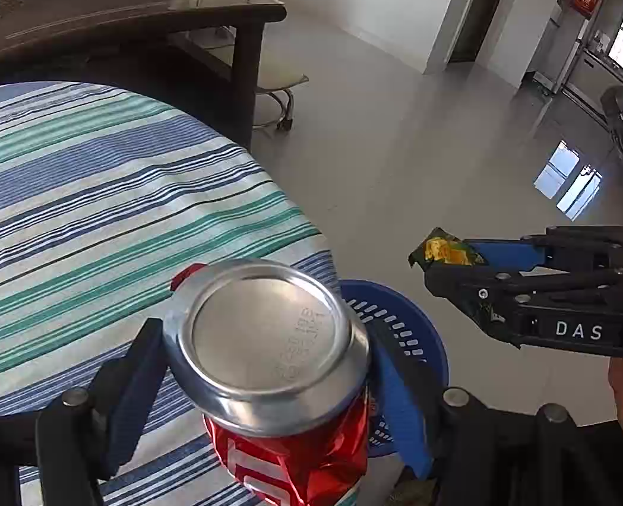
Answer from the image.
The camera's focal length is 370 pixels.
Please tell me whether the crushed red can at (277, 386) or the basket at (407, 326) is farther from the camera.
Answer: basket
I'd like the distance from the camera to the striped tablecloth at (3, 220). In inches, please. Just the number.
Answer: 7.5
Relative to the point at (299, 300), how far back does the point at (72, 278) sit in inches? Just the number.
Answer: 3.1
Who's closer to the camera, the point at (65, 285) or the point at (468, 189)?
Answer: point at (65, 285)
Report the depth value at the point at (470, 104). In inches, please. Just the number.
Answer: 70.0
